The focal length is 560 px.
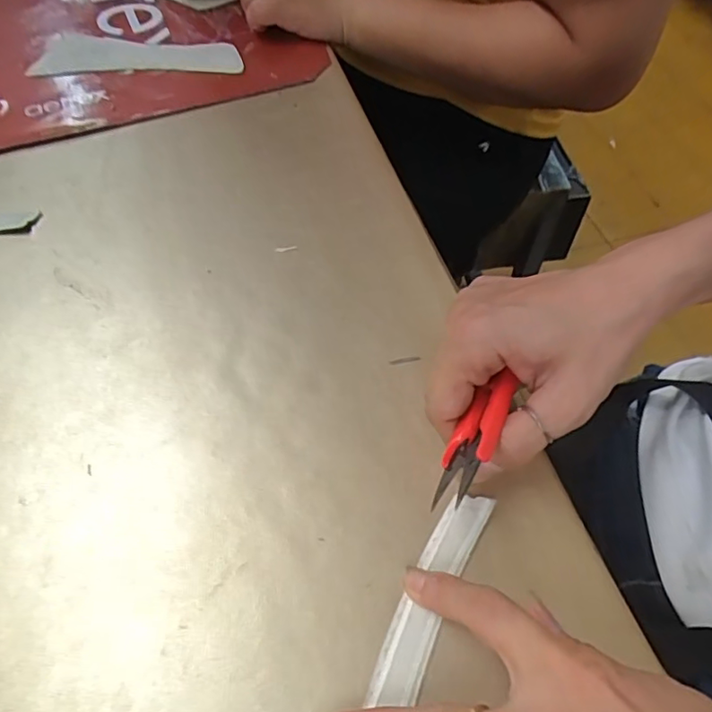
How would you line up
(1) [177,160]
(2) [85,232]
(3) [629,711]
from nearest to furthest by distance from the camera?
(3) [629,711]
(2) [85,232]
(1) [177,160]

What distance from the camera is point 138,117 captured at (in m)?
0.423

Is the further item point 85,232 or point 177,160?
point 177,160

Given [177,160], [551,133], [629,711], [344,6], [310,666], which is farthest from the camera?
[551,133]

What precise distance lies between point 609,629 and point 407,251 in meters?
0.220

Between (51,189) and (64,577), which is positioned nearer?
(64,577)

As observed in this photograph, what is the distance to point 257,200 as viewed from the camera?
1.208 ft

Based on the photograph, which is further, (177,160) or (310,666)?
(177,160)

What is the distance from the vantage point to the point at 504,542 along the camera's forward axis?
253 mm

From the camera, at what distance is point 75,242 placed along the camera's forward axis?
1.140ft

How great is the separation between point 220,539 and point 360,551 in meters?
0.063

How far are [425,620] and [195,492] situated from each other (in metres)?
0.117

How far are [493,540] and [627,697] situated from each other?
0.083 meters

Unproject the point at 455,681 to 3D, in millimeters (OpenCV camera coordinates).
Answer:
(40, 131, 227)

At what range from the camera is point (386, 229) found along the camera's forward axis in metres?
0.352

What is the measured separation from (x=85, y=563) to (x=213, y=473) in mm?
65

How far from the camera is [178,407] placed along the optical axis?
0.287 m

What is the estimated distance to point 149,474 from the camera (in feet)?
0.877

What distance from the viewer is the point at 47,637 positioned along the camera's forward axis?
228 mm

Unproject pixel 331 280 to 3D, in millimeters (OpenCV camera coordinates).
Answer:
(-15, -45, 330)

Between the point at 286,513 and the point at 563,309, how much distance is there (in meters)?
0.153

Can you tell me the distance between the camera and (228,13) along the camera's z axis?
514 mm

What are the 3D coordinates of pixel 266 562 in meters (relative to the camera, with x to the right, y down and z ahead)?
(-0.039, 0.091, 0.246)
